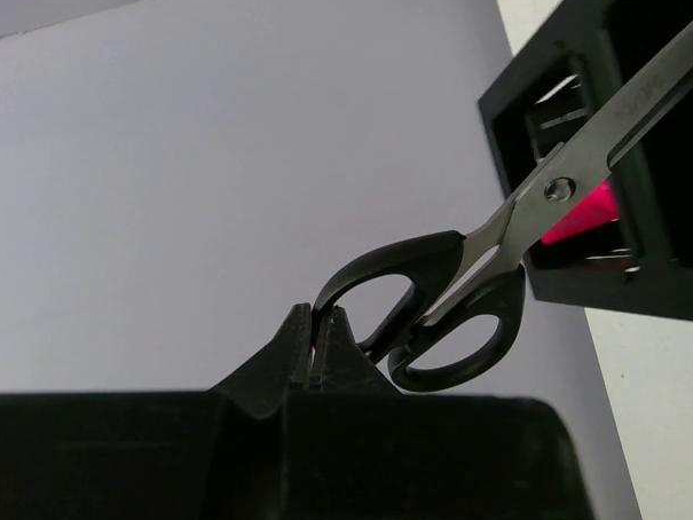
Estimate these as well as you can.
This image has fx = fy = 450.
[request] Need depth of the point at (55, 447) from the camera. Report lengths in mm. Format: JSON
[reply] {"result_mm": 31}
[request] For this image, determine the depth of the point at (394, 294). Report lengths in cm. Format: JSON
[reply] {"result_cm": 47.0}
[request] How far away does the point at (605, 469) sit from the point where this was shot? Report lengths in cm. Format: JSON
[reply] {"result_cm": 45.8}
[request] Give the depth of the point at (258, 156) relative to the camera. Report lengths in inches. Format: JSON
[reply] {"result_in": 18.4}
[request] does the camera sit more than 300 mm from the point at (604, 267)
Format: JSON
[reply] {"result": false}
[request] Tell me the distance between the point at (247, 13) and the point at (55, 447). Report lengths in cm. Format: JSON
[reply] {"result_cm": 52.3}
